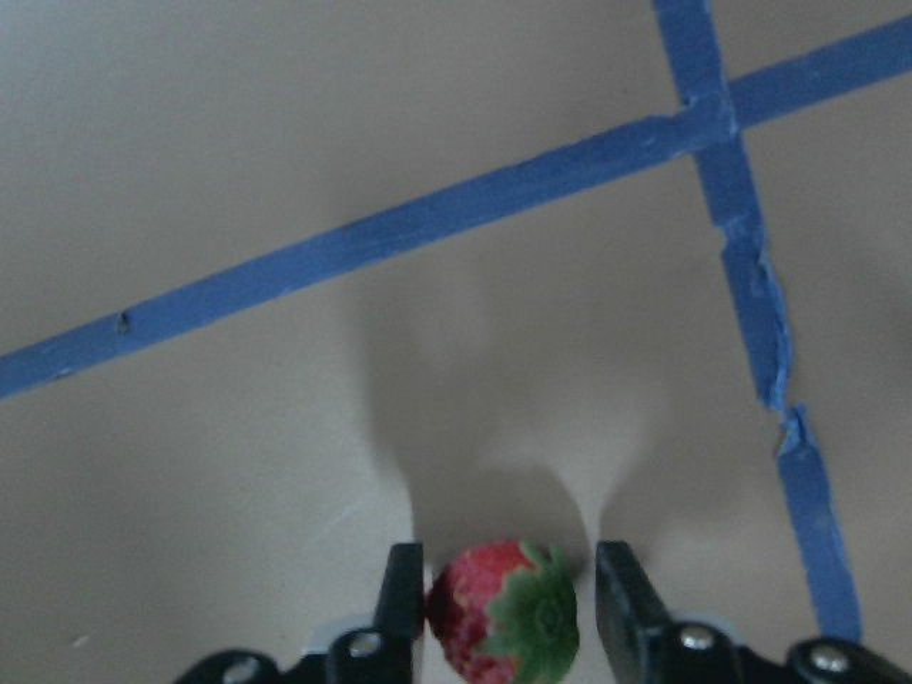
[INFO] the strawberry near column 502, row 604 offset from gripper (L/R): 0.3 cm left
